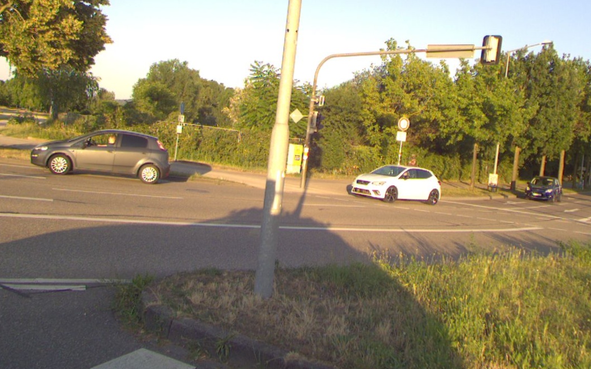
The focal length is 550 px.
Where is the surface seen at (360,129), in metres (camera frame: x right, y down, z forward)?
(4.44, -3.61, 37.25)

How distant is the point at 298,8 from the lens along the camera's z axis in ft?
15.5

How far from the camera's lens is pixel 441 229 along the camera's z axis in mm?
13925

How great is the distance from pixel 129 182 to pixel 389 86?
19336 mm

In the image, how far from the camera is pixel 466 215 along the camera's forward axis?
18.9 m

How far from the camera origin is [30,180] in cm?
1374

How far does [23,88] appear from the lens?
47.6 m

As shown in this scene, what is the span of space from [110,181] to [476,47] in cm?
1272

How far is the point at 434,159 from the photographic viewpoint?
41552mm

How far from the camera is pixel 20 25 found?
19739mm

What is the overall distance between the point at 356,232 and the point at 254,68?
2240 centimetres

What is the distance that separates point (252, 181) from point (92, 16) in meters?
9.38

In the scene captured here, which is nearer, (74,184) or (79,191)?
(79,191)

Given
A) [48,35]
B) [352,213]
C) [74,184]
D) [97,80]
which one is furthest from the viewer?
[97,80]

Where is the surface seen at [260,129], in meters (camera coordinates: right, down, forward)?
(-2.05, -3.12, 32.25)

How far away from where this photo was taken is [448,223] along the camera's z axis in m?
15.4

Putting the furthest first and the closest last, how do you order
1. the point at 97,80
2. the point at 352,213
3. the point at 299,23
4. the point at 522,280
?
1. the point at 97,80
2. the point at 352,213
3. the point at 522,280
4. the point at 299,23

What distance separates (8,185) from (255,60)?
21970 millimetres

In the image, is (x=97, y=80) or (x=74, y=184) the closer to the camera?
(x=74, y=184)

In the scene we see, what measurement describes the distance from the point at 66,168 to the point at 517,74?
3267 centimetres

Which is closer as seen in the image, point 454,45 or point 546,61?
point 454,45

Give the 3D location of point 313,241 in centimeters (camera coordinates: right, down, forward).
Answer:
(31, 94, 951)

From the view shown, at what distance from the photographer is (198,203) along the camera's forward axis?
13337 millimetres
